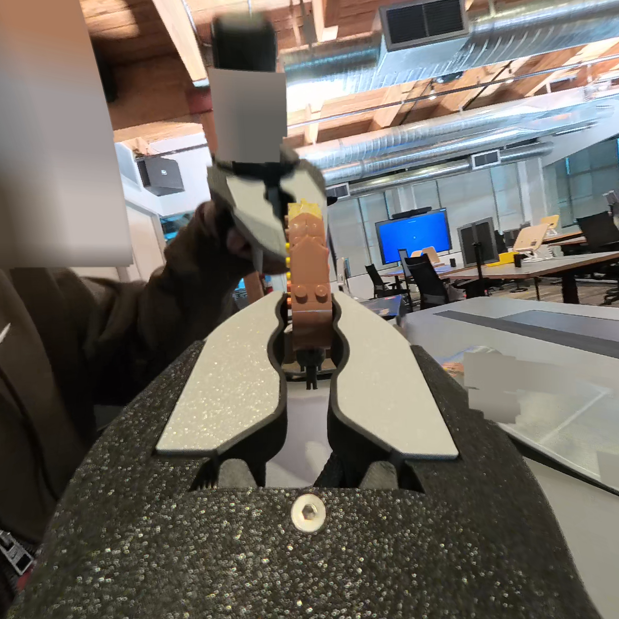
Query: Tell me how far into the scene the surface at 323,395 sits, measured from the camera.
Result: 43.1 centimeters
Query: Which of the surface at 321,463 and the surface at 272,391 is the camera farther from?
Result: the surface at 321,463
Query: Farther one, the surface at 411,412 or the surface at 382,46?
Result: the surface at 382,46
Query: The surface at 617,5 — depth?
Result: 248.8 centimeters
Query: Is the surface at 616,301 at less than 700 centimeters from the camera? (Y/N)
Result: Y
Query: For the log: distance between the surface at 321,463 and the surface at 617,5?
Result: 437.9 centimeters
